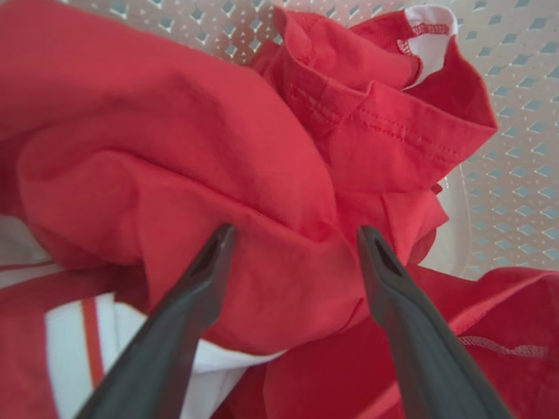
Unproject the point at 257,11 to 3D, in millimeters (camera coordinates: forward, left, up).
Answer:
(162, 11, 103)

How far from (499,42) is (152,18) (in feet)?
0.581

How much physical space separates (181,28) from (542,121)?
0.194 m

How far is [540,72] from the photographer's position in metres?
0.145

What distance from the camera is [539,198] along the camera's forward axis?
16.1 cm

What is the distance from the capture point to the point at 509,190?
17.5cm

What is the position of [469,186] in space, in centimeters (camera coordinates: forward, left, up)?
(19.6, -12.8, 1.6)

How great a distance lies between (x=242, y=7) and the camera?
0.158 meters

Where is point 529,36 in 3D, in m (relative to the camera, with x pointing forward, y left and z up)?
(0.143, -0.126, 0.088)

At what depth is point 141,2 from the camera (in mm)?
137

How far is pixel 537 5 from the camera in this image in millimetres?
135

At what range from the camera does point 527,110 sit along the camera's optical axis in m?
0.156

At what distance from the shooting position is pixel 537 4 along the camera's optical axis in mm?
135

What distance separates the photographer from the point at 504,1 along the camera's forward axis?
145mm
